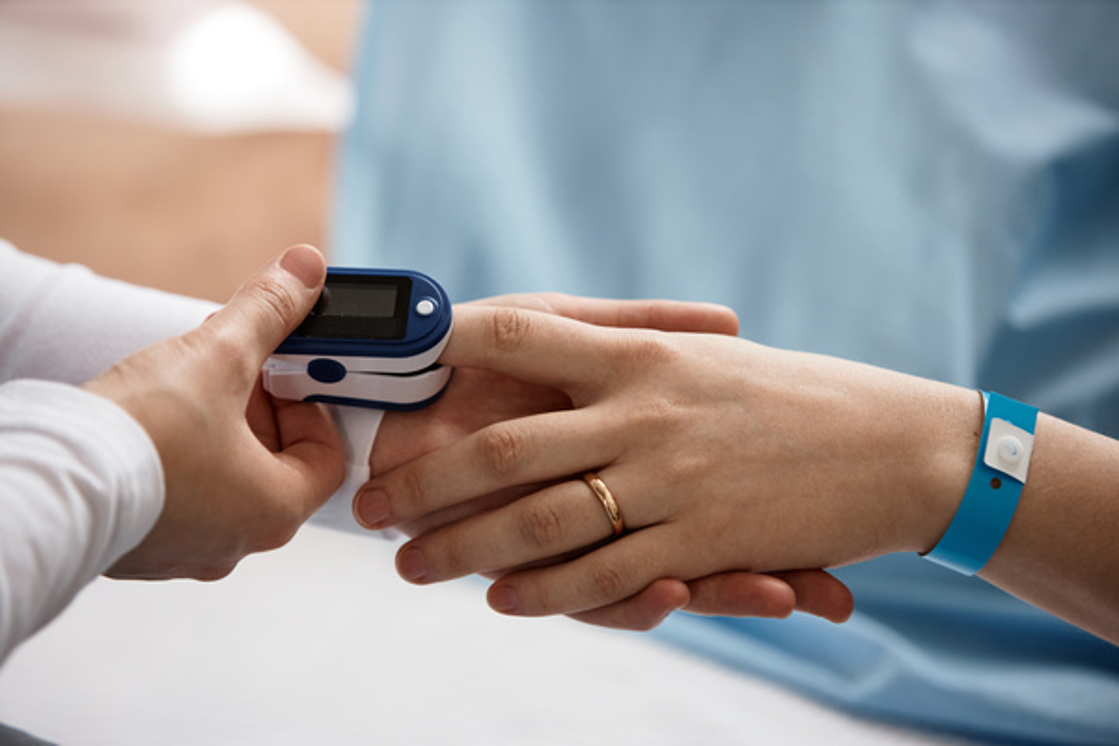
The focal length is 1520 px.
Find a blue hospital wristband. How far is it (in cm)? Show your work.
Position in the image: (991, 485)
Endpoints: (959, 571), (1019, 403)
Span in pixels = √((1019 - 959)² + (571 - 403)²) = 178 px
True span ≈ 5.2 cm
Depth = focal length × true span / span in pixels = 1520 × 5.2 / 178 = 44.4 cm
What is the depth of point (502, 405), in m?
0.489
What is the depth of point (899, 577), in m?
0.541
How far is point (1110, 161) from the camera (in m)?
0.551
